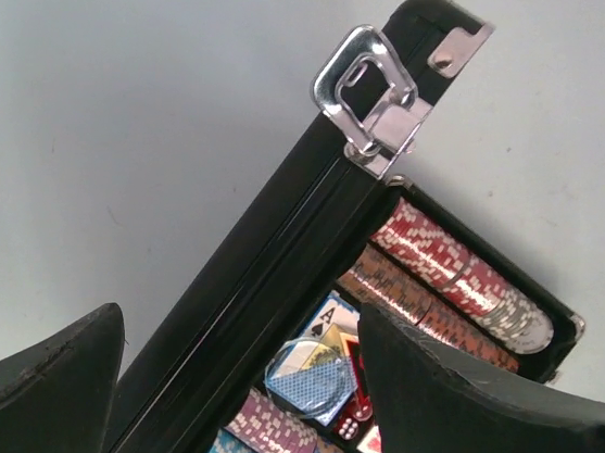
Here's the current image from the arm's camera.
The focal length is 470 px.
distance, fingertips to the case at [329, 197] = 1.9 in
